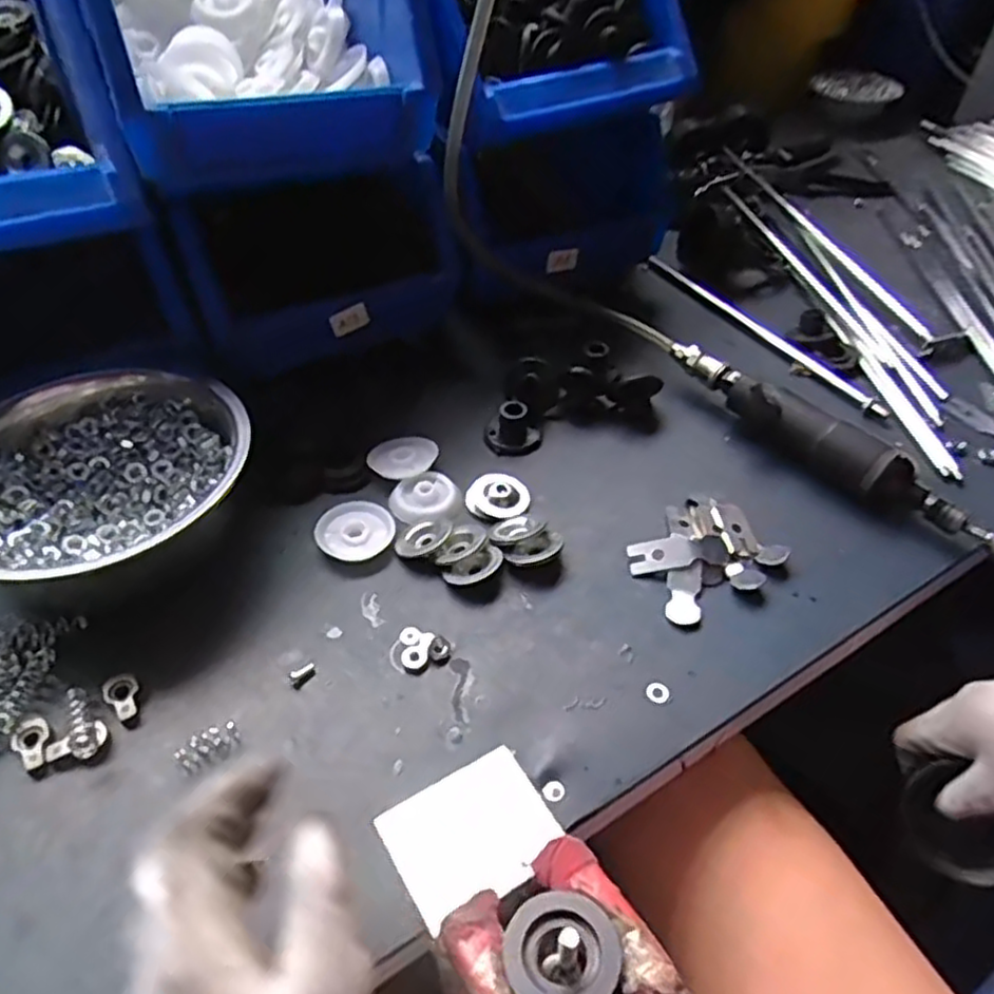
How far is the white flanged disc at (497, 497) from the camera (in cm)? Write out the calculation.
Opposite edges: (464, 498), (531, 498)
True size: about 4.6 cm
Size in the image = 531 - 464 = 67 px
Focal length: about 760 px
Depth = focal length * true size / size in the image = 760 * 4.6 / 67 = 52.2 cm
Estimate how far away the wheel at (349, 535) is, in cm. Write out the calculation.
Opposite edges: (313, 531), (396, 531)
True size: about 5.5 cm
Size in the image = 396 - 313 = 83 px
Depth = focal length * true size / size in the image = 760 * 5.5 / 83 = 50.4 cm
